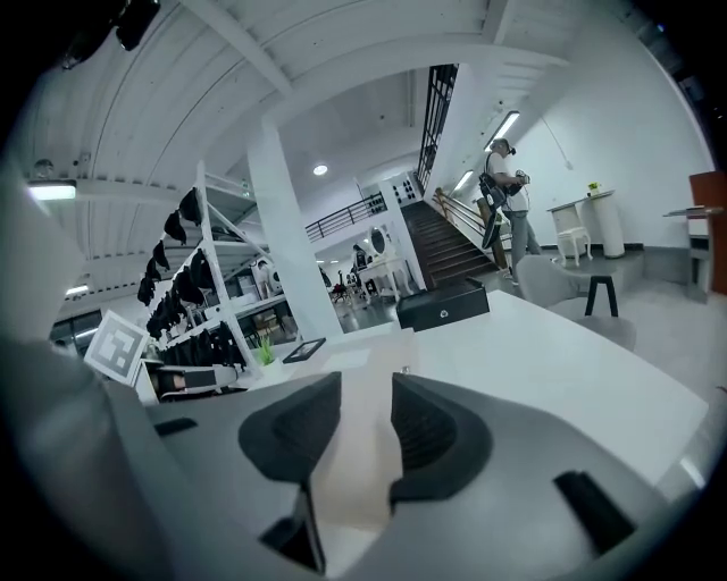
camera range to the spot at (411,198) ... 6.39 m
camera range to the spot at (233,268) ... 1.41 m
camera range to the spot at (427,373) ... 0.27 m
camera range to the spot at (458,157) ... 3.23 m
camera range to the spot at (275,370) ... 0.47 m
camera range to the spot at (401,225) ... 3.10 m
